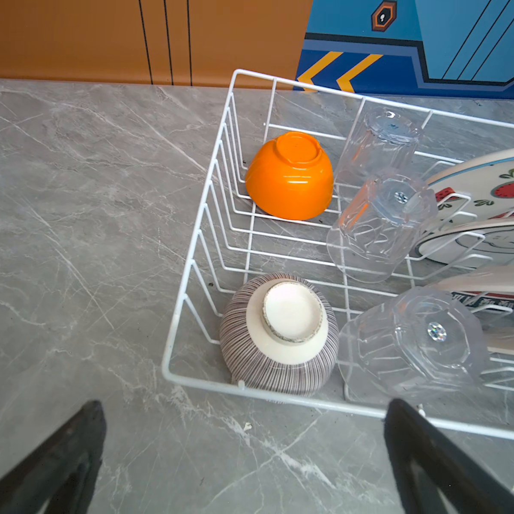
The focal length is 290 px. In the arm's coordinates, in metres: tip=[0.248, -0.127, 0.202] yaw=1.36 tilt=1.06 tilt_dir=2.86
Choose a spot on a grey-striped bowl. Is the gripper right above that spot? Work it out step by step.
Grey-striped bowl: at (298, 379)
Where the gripper would land: (215, 444)
Error right in the picture ≈ 0.060 m
Error up in the picture ≈ 0.039 m
Picture right, in the arm's axes = (cos(yaw), sin(yaw)) = (cos(1.36), sin(1.36)) = (0.209, 0.978)
Picture up, in the arm's axes = (-sin(yaw), cos(yaw)) = (-0.978, 0.209)
Move = error right × picture right + error up × picture up = 0.060 × (0.209, 0.978) + 0.039 × (-0.978, 0.209) = (-0.026, 0.067) m
New position = tip + move = (0.248, -0.127) + (-0.026, 0.067) = (0.222, -0.060) m
Distance to move = √((-0.026)² + 0.067²) = 0.072 m
Lined up (within 0.02 m)? 0.072 ≥ 0.02, so no
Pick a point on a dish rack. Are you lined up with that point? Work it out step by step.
Dish rack: at (244, 243)
Where the gripper would land: (215, 444)
Error right in the picture ≈ 0.024 m
Error up in the picture ≈ 0.198 m
Picture right, in the arm's axes = (cos(yaw), sin(yaw)) = (cos(1.36), sin(1.36)) = (0.209, 0.978)
Picture up, in the arm's axes = (-sin(yaw), cos(yaw)) = (-0.978, 0.209)
Move = error right × picture right + error up × picture up = 0.024 × (0.209, 0.978) + 0.198 × (-0.978, 0.209) = (-0.189, 0.065) m
New position = tip + move = (0.248, -0.127) + (-0.189, 0.065) = (0.059, -0.062) m
Distance to move = √((-0.189)² + 0.065²) = 0.200 m
Lined up (within 0.02 m)? 0.200 ≥ 0.02, so no
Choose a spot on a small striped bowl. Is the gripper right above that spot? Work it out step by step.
Small striped bowl: at (278, 361)
Where the gripper would land: (215, 444)
Error right in the picture ≈ 0.043 m
Error up in the picture ≈ 0.050 m
Picture right, in the arm's axes = (cos(yaw), sin(yaw)) = (cos(1.36), sin(1.36)) = (0.209, 0.978)
Picture up, in the arm's axes = (-sin(yaw), cos(yaw)) = (-0.978, 0.209)
Move = error right × picture right + error up × picture up = 0.043 × (0.209, 0.978) + 0.050 × (-0.978, 0.209) = (-0.040, 0.053) m
New position = tip + move = (0.248, -0.127) + (-0.040, 0.053) = (0.208, -0.074) m
Distance to move = √((-0.040)² + 0.053²) = 0.066 m
Lined up (within 0.02 m)? 0.066 ≥ 0.02, so no
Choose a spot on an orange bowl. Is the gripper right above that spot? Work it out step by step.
Orange bowl: at (290, 179)
Where the gripper would land: (215, 444)
Error right in the picture ≈ 0.071 m
Error up in the picture ≈ 0.247 m
Picture right, in the arm's axes = (cos(yaw), sin(yaw)) = (cos(1.36), sin(1.36)) = (0.209, 0.978)
Picture up, in the arm's axes = (-sin(yaw), cos(yaw)) = (-0.978, 0.209)
Move = error right × picture right + error up × picture up = 0.071 × (0.209, 0.978) + 0.247 × (-0.978, 0.209) = (-0.227, 0.121) m
New position = tip + move = (0.248, -0.127) + (-0.227, 0.121) = (0.021, -0.006) m
Distance to move = √((-0.227)² + 0.121²) = 0.257 m
Lined up (within 0.02 m)? 0.257 ≥ 0.02, so no
